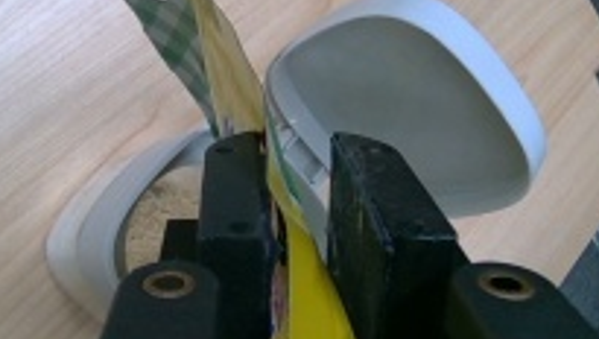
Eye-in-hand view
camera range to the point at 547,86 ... 18.0 in.
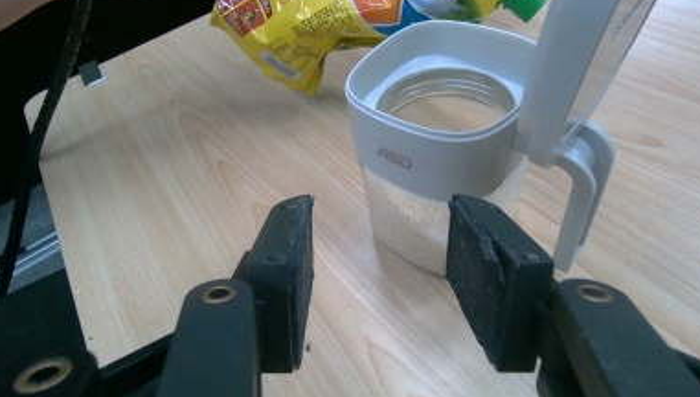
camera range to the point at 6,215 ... 49.3 in.
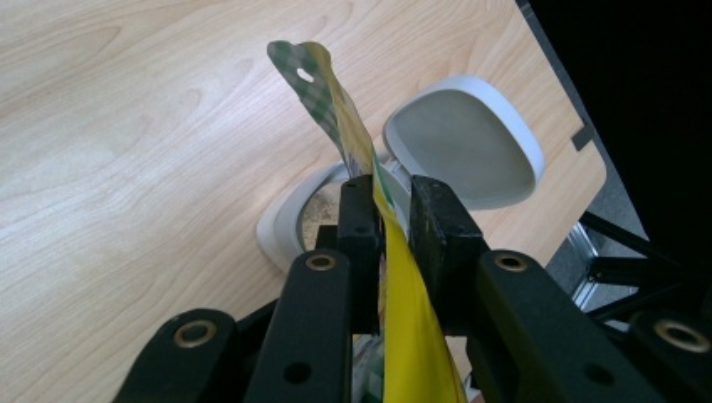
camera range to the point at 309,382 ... 1.9 in.
